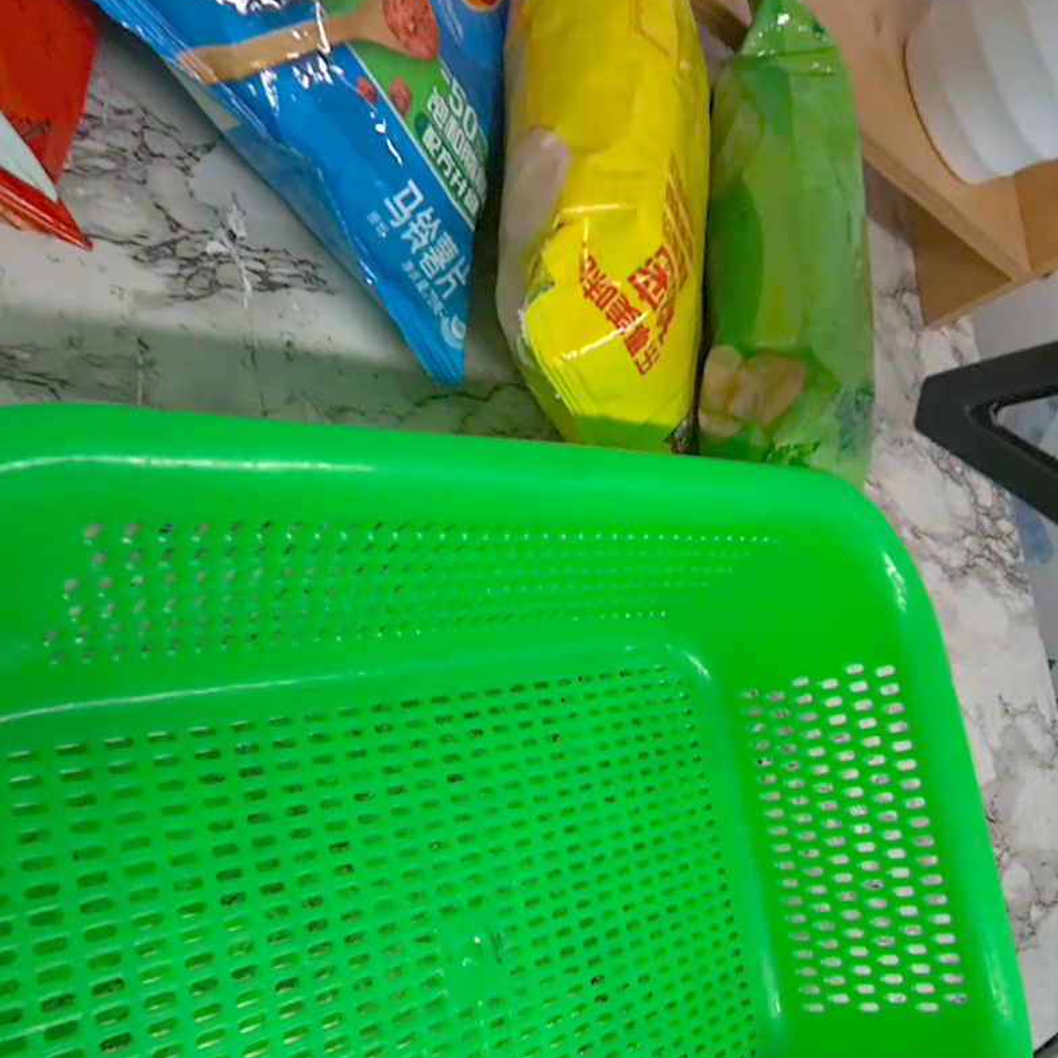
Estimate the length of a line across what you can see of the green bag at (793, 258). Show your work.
Real size ≈ 16.9 cm
Edge pixels: (782, 462), (807, 9)
Size in pixels = √((807 - 782)² + (462 - 9)²) = 454 px
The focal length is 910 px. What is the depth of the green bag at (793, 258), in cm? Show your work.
Depth = focal length × real size / size in pixels = 910 × 16.9 / 454 = 33.9 cm
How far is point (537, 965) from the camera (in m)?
0.324
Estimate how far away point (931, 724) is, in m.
0.352
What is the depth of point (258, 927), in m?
0.262
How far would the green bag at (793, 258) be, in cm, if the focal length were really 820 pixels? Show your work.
Depth = focal length × real size / size in pixels = 820 × 16.9 / 454 = 30.5 cm
